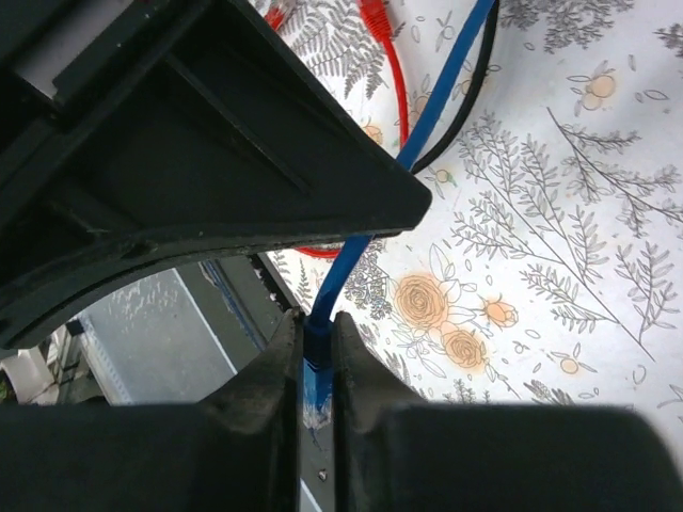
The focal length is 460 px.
### With the spot at pixel 163,269 as zero, what's the depth of the spot at pixel 410,316? Tell me briefly.
Around 7.7 in, I think.

### How much is the distance from the spot at pixel 410,316 to the spot at pixel 381,155? Tell me briefly.
The distance is about 8.5 in.

### What's the depth to the spot at pixel 381,155? Tell me briefly.
5.2 in or so.

### From the camera's point of view, is the spot at pixel 181,218 more than 9 in away? True or false?
False

### Is the spot at pixel 616,328 more than 20 in from where the picture was taken? True or false?
False

